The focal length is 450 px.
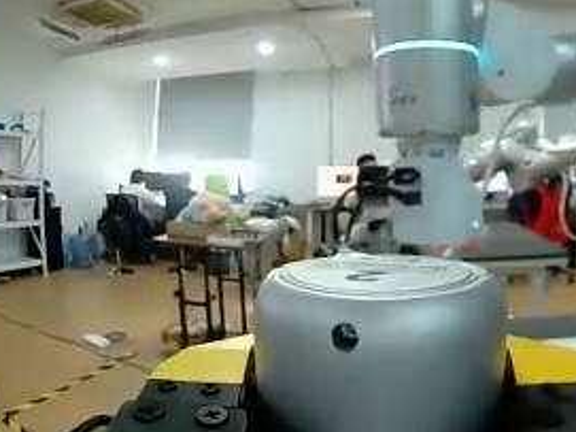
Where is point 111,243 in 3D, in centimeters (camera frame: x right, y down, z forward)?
(-201.2, 36.1, 484.3)

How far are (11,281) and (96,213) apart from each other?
5.774 feet

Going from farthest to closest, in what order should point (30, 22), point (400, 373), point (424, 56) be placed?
point (30, 22), point (424, 56), point (400, 373)

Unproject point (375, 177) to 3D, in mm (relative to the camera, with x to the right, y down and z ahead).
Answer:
(77, -34, 395)

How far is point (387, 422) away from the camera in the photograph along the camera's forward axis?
7.1 centimetres

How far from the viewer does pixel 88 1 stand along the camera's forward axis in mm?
3473

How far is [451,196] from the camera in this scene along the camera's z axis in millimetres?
361

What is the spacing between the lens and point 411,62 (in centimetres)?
34.9

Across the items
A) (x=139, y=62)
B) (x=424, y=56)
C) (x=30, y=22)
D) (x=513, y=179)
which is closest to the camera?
(x=424, y=56)

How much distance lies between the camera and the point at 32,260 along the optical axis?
4.298 m

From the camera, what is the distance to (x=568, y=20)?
128.79 inches

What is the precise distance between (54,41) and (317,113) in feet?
10.655

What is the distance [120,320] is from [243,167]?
2.552 metres

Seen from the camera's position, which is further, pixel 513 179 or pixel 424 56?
pixel 513 179

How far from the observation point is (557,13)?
128.59 inches

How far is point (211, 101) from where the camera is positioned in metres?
5.281

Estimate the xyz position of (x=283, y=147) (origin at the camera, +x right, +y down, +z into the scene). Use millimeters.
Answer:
(-54, -762, 5066)

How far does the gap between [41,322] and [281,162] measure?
3141 mm

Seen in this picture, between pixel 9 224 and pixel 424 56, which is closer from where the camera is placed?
pixel 424 56

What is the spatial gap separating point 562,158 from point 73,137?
5.209m

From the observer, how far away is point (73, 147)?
5.056m

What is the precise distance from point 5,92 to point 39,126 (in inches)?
22.01

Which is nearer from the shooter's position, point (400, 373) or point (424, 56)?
point (400, 373)
